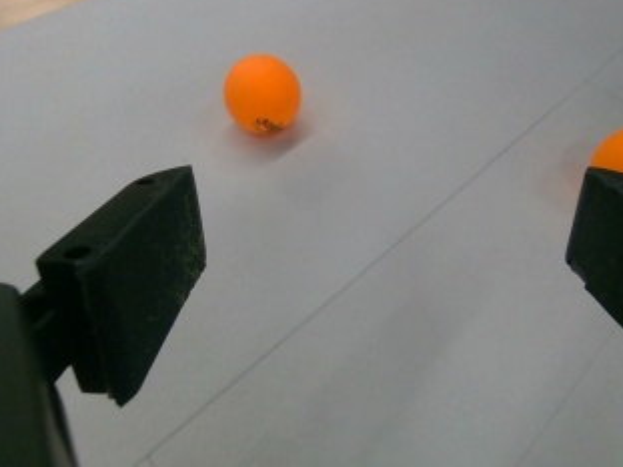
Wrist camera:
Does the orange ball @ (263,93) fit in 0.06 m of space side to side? yep
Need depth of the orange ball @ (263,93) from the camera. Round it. Along the camera's viewing axis, the orange ball @ (263,93) is 0.21 m out.
